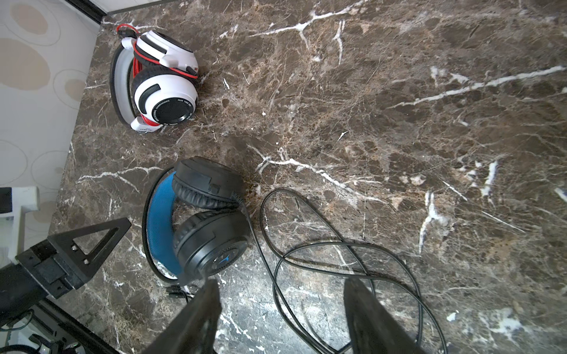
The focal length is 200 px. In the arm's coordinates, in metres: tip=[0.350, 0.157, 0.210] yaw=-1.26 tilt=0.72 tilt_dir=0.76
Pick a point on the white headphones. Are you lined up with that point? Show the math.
White headphones: pixel (162, 65)
Where the gripper would land if lowered straight down: (331, 237)
Gap right in the image ≈ -0.241 m
Gap up in the image ≈ 0.249 m
Image right, in the arm's axes = (cos(yaw), sin(yaw)) = (cos(-1.26), sin(-1.26)) = (0.306, -0.952)
Image up, in the arm's axes = (-sin(yaw), cos(yaw)) = (0.952, 0.306)
Move = gap right × image right + gap up × image up = -0.241 × (0.306, -0.952) + 0.249 × (0.952, 0.306) = (0.163, 0.306) m
Target = tip + move = (0.350, 0.157) + (0.163, 0.306) = (0.513, 0.463) m
Distance to move = √(0.163² + 0.306²) = 0.347 m
Lined up (within 0.02 m)? 0.347 ≥ 0.02, so no
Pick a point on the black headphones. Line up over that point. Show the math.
Black headphones: pixel (209, 241)
Where the gripper would land if lowered straight down: (331, 237)
Gap right in the image ≈ -0.129 m
Gap up in the image ≈ 0.000 m
Image right, in the arm's axes = (cos(yaw), sin(yaw)) = (cos(-1.26), sin(-1.26)) = (0.306, -0.952)
Image up, in the arm's axes = (-sin(yaw), cos(yaw)) = (0.952, 0.306)
Move = gap right × image right + gap up × image up = -0.129 × (0.306, -0.952) + 0.000 × (0.952, 0.306) = (-0.039, 0.123) m
Target = tip + move = (0.350, 0.157) + (-0.039, 0.123) = (0.311, 0.280) m
Distance to move = √((-0.039)² + 0.123²) = 0.129 m
Lined up to begin with (within 0.02 m)? 0.129 ≥ 0.02, so no
